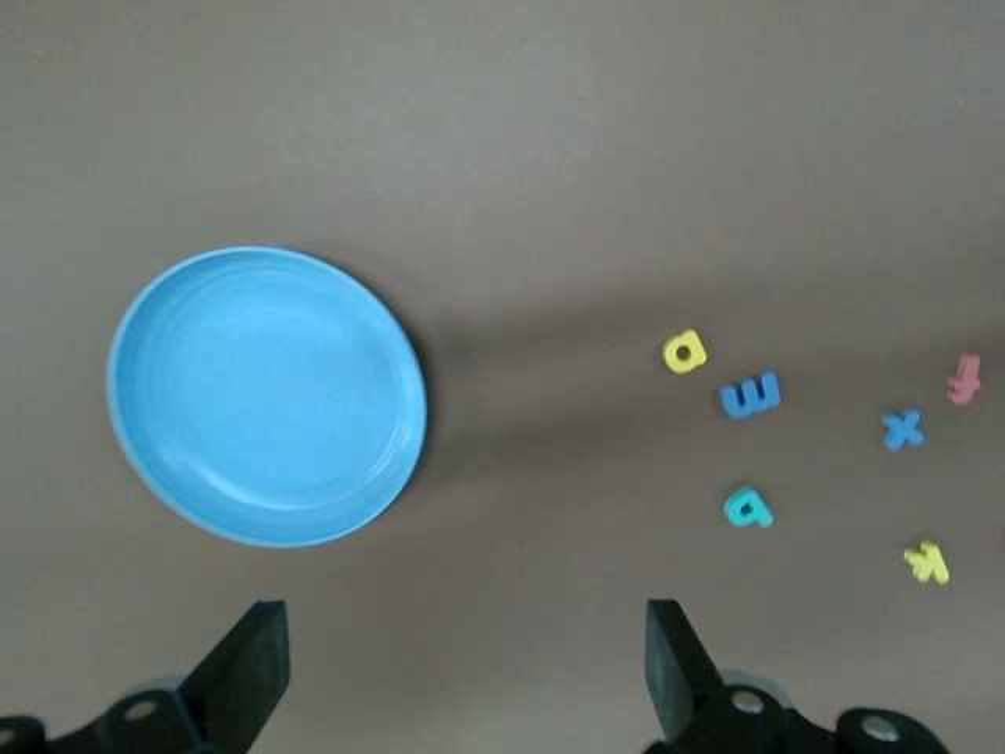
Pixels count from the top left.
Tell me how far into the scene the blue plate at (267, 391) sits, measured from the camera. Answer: I'd estimate 15.7in.
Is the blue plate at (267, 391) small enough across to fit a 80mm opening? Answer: no
